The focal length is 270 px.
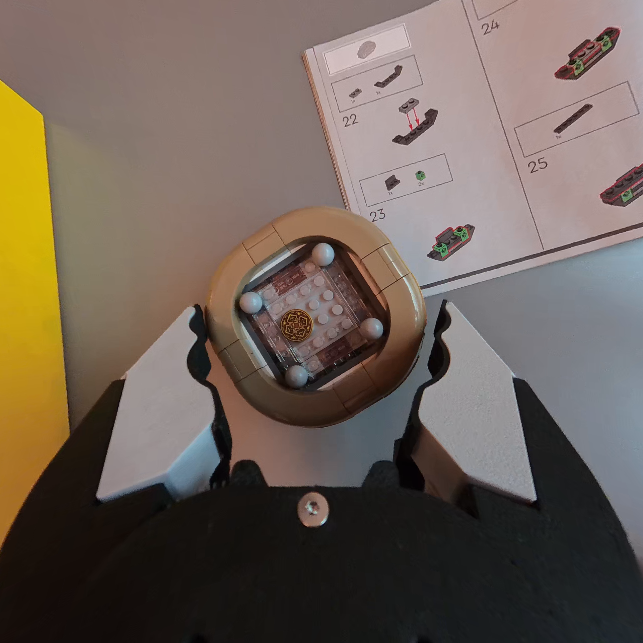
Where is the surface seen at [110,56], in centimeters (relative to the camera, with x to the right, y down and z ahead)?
(-15.0, -18.8, 19.1)

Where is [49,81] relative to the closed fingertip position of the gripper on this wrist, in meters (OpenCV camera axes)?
(-0.197, -0.160, 0.043)

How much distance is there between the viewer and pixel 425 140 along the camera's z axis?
168mm

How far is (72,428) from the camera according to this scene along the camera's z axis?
18.7cm

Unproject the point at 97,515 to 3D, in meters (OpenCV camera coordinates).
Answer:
(-0.044, 0.038, 0.053)

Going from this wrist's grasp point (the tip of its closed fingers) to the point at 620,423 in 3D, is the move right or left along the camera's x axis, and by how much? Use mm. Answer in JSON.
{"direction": "right", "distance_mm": 169}

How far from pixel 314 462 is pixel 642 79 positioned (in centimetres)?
28.8

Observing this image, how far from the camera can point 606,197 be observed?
152 mm

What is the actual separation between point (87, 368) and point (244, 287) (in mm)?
146

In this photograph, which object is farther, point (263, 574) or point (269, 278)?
point (269, 278)

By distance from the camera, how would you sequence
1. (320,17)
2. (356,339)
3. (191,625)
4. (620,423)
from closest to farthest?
(191,625)
(356,339)
(620,423)
(320,17)

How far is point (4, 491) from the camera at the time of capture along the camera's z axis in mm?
144

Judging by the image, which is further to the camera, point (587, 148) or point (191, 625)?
point (587, 148)

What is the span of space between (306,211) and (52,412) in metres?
0.21

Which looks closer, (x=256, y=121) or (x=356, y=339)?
(x=356, y=339)

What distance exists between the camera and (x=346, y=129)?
17.3 cm

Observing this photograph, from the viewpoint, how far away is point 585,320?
155mm

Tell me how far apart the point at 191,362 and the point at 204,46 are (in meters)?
0.23

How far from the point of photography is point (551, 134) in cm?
15.7

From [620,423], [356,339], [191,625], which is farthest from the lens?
[620,423]

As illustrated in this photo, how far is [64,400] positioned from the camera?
183 mm

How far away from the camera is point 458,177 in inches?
6.48

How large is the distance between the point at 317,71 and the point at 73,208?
7.57 inches

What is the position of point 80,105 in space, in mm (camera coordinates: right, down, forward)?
(-172, -154, 193)

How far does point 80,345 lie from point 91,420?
0.16 meters

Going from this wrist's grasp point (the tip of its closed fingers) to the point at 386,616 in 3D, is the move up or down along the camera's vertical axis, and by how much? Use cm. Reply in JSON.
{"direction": "down", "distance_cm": 5.7}

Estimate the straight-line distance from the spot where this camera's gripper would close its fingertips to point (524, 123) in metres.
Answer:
0.16
